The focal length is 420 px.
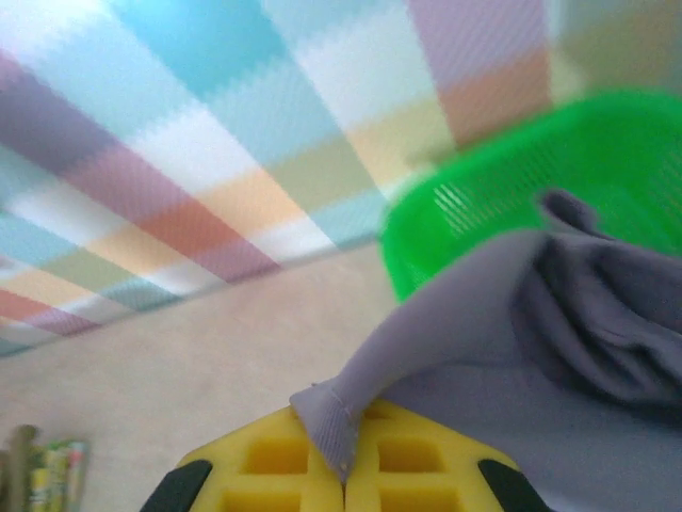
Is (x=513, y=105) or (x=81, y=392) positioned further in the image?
(x=81, y=392)

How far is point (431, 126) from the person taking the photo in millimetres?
384

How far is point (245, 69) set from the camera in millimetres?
320

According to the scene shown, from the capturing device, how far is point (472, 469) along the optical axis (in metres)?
0.061

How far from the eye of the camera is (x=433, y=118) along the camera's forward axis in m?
0.377

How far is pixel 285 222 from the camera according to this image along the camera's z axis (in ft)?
1.604

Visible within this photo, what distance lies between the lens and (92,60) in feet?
0.995

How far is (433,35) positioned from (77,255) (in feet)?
1.550

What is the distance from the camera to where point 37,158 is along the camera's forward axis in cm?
37.7

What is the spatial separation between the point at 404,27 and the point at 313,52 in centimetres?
6.9

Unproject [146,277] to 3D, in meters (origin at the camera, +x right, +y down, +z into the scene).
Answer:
(-0.260, 0.028, 0.573)

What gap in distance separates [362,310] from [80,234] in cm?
33.7

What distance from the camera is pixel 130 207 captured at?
17.56 inches

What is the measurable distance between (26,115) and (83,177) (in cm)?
7.5

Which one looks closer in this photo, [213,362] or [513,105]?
[513,105]

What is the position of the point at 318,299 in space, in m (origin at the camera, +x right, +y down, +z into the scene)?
(-0.022, 0.051, 0.516)

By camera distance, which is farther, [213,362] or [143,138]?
[213,362]
